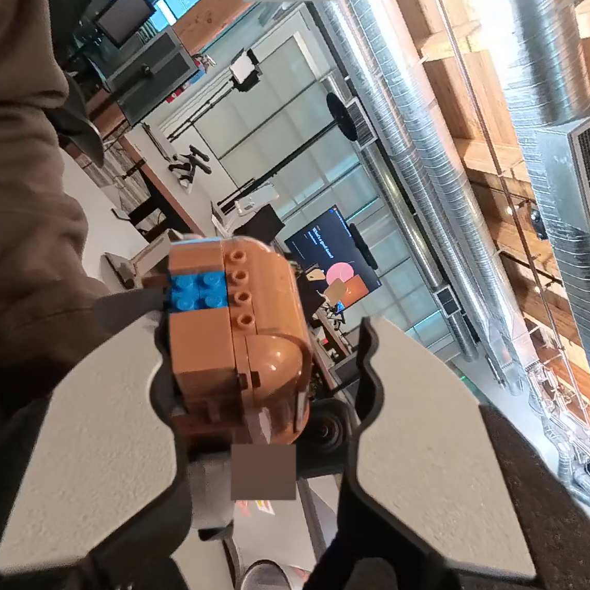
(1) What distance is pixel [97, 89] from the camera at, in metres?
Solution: approximately 2.500 metres
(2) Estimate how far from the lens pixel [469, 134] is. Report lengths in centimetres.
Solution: approximately 493.4 centimetres
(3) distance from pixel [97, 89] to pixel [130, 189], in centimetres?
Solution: approximately 102.7 centimetres
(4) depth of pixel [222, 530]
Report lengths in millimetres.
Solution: approximately 161 millimetres
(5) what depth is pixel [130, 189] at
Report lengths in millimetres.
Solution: approximately 3449 millimetres
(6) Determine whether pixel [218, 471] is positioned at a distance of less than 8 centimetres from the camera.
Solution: no
